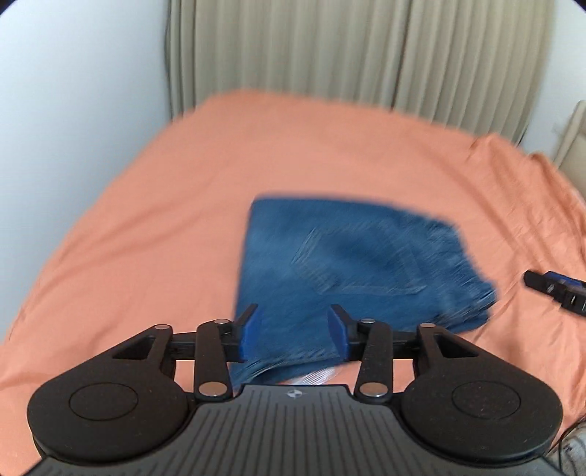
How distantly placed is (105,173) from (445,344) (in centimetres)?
116.2

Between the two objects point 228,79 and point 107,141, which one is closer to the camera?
point 107,141

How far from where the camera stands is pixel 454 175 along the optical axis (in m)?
0.616

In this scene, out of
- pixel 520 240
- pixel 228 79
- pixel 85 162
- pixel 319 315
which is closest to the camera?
pixel 319 315

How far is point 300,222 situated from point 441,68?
152.6cm

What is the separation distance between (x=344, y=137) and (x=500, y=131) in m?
1.591

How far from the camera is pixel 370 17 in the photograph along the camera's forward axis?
3.240 feet

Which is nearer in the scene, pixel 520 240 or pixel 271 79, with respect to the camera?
pixel 520 240

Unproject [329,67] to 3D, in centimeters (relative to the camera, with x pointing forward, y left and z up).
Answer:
(121.2, -18.4, 93.2)

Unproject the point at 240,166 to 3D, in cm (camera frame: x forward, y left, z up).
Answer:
(47.8, 9.7, 14.3)

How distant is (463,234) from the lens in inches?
17.49

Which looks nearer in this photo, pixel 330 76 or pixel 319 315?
pixel 319 315

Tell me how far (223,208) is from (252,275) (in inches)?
5.63

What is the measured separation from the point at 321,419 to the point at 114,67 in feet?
3.942

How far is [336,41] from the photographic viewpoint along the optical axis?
1.102 meters

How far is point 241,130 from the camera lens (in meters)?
0.603

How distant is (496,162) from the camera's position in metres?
0.726

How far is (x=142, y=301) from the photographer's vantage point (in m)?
0.247

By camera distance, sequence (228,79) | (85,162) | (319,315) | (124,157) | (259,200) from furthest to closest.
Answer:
(228,79) > (124,157) > (85,162) > (259,200) > (319,315)

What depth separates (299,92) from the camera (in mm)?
1317

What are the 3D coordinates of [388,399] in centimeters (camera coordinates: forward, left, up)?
(5.8, -2.3, -3.8)

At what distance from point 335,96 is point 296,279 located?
1367mm

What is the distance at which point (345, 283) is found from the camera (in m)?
0.277
